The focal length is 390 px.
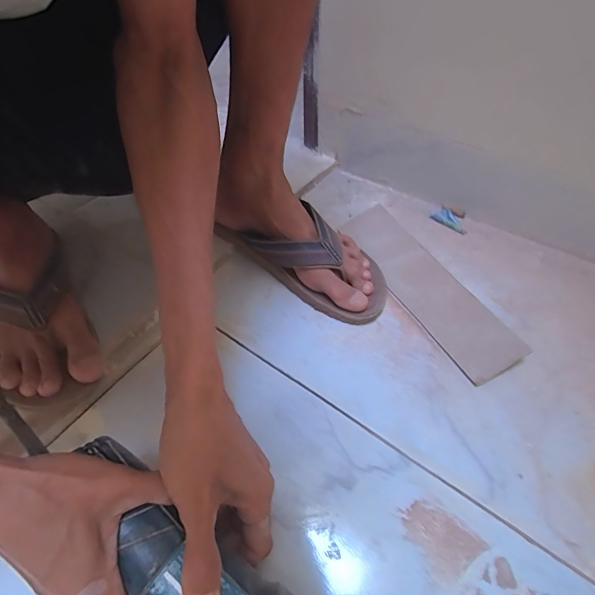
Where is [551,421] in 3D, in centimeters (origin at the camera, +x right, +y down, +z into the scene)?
(25.4, 12.4, 38.8)

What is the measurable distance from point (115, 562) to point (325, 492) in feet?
0.584

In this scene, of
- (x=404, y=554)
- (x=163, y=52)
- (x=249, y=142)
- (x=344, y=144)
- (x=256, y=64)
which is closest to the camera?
(x=163, y=52)

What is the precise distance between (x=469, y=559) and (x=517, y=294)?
30.8 centimetres

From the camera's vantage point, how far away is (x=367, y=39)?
1.645 ft

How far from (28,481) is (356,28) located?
0.589m

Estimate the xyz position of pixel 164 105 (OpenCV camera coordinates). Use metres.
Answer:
(-0.101, -0.146, 0.294)

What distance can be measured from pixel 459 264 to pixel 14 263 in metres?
0.523

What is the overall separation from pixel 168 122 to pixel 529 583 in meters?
0.457

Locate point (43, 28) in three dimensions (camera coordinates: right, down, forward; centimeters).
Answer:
(-22.1, -23.5, 33.9)

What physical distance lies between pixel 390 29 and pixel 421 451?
480mm

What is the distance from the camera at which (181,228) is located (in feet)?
0.963

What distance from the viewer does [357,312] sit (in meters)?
0.458

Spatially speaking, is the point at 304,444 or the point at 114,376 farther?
the point at 114,376

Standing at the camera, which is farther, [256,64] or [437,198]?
[437,198]

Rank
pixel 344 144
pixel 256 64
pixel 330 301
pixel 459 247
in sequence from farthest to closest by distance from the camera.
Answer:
pixel 344 144 → pixel 459 247 → pixel 330 301 → pixel 256 64

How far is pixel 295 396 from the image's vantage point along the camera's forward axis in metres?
0.417

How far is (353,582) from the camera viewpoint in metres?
0.315

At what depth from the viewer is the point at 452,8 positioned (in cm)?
37.9

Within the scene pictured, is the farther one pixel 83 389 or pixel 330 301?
pixel 330 301

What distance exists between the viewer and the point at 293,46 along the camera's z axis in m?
0.340

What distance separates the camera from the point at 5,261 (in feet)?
1.298

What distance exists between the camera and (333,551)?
1.080ft
